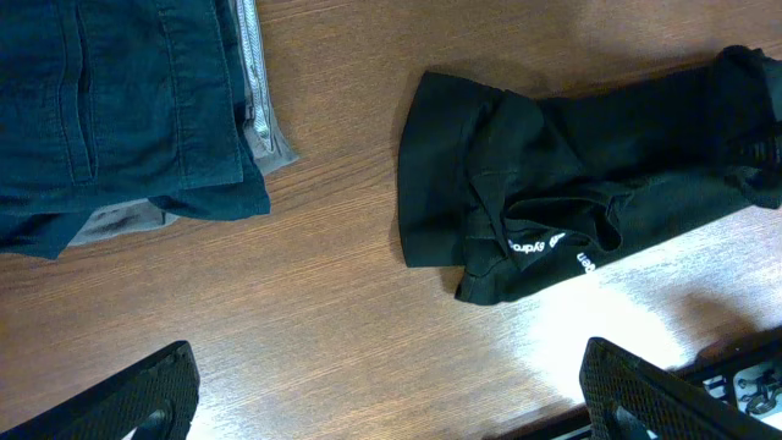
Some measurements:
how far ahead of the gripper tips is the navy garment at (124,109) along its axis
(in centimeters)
21.3

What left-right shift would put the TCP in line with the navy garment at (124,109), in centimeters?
left 19.0

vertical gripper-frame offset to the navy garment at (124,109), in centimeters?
up 2.0

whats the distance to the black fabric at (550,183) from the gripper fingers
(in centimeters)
32.8

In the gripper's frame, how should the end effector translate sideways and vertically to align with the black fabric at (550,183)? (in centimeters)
right 15.1, then down 6.3

